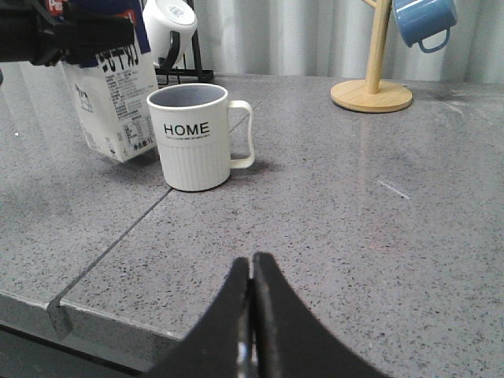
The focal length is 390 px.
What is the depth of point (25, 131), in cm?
58.6
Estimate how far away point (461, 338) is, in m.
0.251
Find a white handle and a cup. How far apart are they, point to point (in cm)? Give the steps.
White handle: pixel (237, 163), depth ≈ 44.0 cm
Cup: pixel (190, 117), depth ≈ 37.0 cm
Difference in the image plane ≈ 5.9 cm
Depth difference = 44.0 − 37.0 = 7.0 cm
Straight-line distance = √(difference in the image plane² + depth difference²) = √(5.9² + 7.0²) = 9.2 cm
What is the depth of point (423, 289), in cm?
28.7
